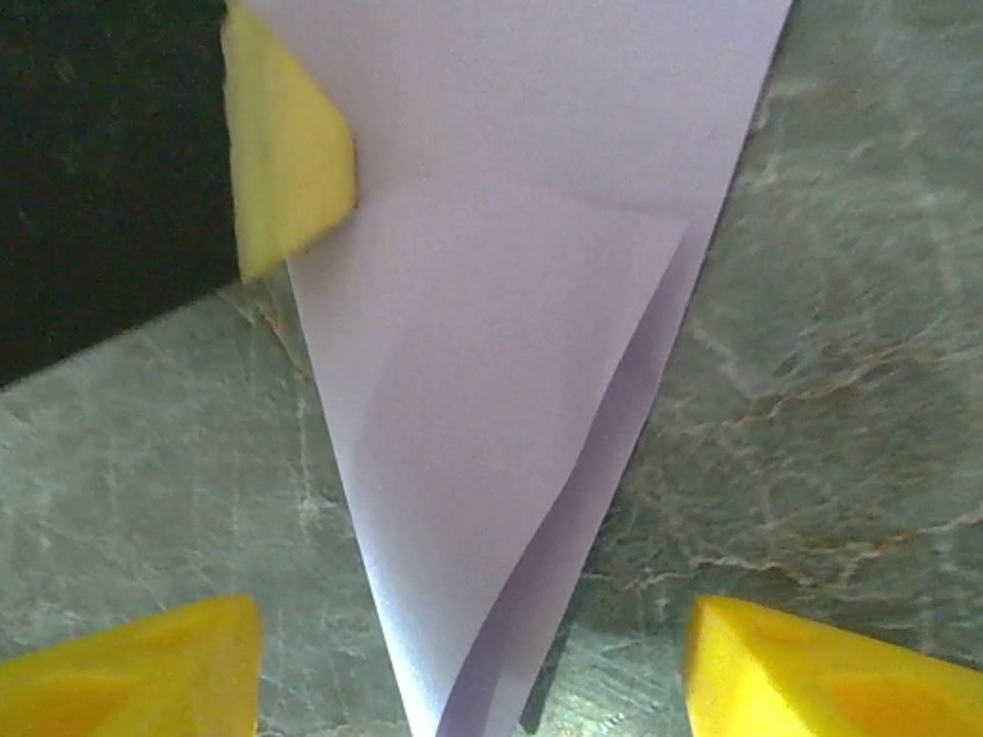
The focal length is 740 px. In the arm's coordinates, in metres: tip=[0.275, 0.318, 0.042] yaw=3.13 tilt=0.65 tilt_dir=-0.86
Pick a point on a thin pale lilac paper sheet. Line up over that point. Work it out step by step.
Thin pale lilac paper sheet: pixel (483, 341)
Spot straight below the gripper: (542, 584)
Offset right in the picture ≈ -0.009 m
Offset up in the picture ≈ 0.038 m
Picture right, in the arm's axes = (cos(yaw), sin(yaw)) = (cos(3.13), sin(3.13)) = (-1.000, 0.012)
Picture up, in the arm's axes = (-sin(yaw), cos(yaw)) = (-0.012, -1.000)
Move = offset right * picture right + offset up * picture up = -0.009 * (-1.000, 0.012) + 0.038 * (-0.012, -1.000) = (0.009, -0.038) m
Target = tip + move = (0.275, 0.318) + (0.009, -0.038) = (0.284, 0.280) m
Distance to move = sqrt(0.009^2 + (-0.038)^2) = 0.039 m
Lined up to begin with (within 0.02 m)? 0.039 >= 0.02, so no
